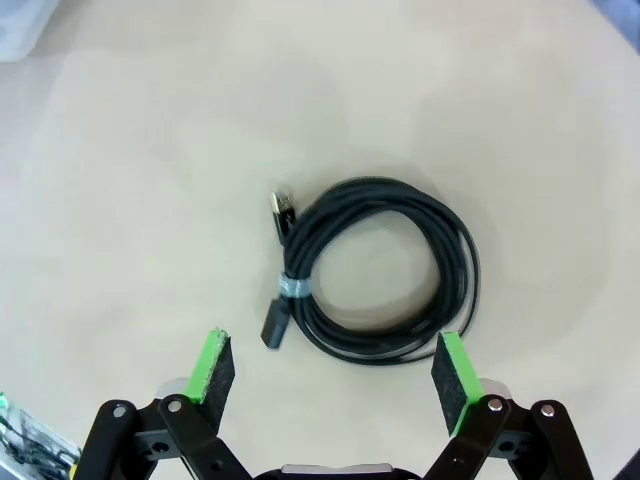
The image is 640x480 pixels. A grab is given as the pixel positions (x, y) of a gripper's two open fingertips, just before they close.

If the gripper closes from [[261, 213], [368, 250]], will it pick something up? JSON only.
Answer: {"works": true}

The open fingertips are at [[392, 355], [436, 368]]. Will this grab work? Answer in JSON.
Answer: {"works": false, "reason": "slips"}

